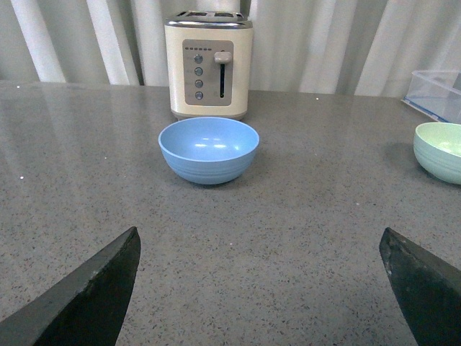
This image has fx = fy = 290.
The distance from the gripper fingertips to the blue bowl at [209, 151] is what? Round it. Reply in plain English.
Distance is 0.36 m.

